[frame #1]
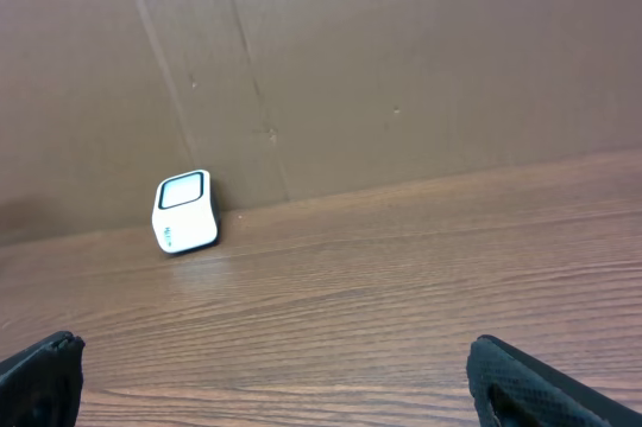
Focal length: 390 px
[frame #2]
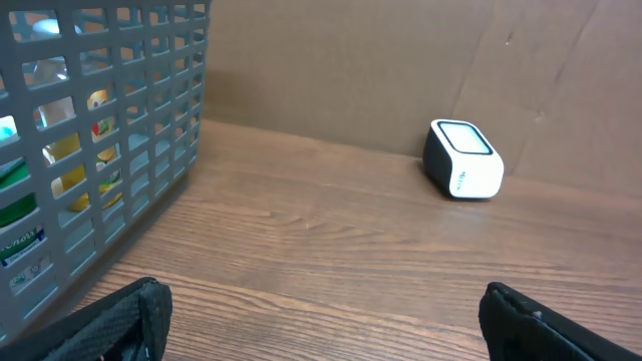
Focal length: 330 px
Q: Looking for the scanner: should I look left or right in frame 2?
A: Right.
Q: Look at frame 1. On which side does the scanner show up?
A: Left.
